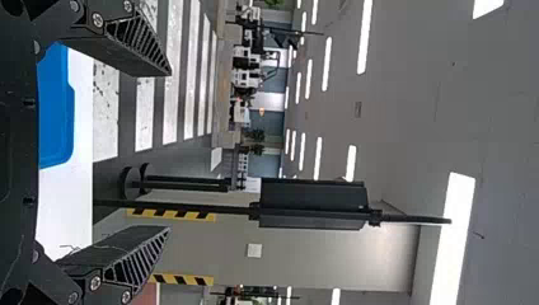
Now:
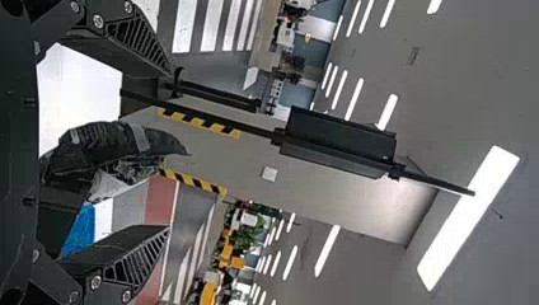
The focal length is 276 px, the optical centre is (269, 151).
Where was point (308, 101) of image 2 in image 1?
[275, 168]
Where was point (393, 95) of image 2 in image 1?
[351, 146]
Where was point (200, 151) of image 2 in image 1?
[177, 244]
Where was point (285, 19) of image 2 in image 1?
[237, 99]
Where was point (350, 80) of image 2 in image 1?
[309, 141]
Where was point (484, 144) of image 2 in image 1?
[443, 173]
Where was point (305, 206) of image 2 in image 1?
[299, 277]
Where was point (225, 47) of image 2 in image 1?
[186, 135]
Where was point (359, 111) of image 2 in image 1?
[325, 167]
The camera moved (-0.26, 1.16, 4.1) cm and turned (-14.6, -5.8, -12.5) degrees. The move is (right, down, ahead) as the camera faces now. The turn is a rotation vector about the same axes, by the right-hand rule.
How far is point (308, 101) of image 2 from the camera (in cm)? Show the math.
Match in image 1: (275, 168)
Lens distortion: small
With the camera's turn undone = (275, 168) rotated by (14.6, 5.8, 12.5) degrees = (307, 101)
Shift in x = 307 - 308 = -1 px, too small to triangulate
Estimated depth ~ 1261.5 cm
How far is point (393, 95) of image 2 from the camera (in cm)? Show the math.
Match in image 1: (351, 146)
Lens distortion: small
With the camera's turn undone = (351, 146) rotated by (14.6, 5.8, 12.5) degrees = (392, 95)
Shift in x = 392 - 393 = -1 px, too small to triangulate
Estimated depth ~ 421.5 cm
